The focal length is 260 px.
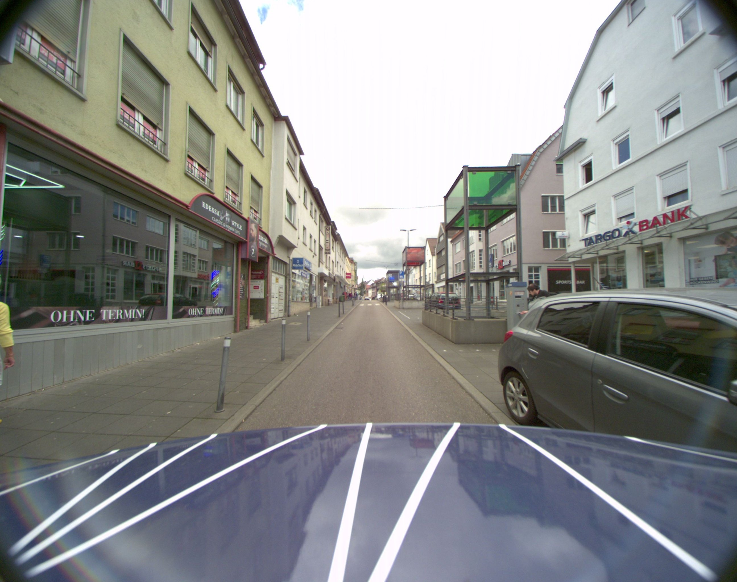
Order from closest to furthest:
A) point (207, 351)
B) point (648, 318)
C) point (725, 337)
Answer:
point (725, 337) → point (648, 318) → point (207, 351)

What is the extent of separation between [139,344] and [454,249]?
38430mm

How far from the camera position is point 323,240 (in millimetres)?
25561

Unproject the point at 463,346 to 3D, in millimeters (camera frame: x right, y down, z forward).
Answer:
(2568, 1451, 7103)

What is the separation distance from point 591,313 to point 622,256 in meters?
15.9

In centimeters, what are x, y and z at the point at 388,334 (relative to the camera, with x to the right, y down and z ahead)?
(74, 156, 1011)

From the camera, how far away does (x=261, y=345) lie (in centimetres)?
783

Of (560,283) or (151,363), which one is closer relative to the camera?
(151,363)

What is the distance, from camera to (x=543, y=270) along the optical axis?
69.1 feet

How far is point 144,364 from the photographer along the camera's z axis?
536cm

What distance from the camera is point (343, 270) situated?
4669cm

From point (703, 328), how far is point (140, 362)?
7665 mm

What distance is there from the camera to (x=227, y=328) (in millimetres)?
8499

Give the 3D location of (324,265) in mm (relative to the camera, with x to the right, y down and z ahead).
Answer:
(-4616, -2853, 26088)

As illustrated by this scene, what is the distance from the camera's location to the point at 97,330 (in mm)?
4450

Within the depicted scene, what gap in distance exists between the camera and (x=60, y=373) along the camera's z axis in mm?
3919

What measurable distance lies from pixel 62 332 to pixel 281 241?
9344 mm

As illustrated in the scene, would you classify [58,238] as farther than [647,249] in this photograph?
No

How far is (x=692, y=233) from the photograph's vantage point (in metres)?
9.92

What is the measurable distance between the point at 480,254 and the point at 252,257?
1009 inches

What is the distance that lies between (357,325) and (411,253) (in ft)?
41.8

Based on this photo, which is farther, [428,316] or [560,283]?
[560,283]

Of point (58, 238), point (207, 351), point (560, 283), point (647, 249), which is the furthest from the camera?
point (560, 283)
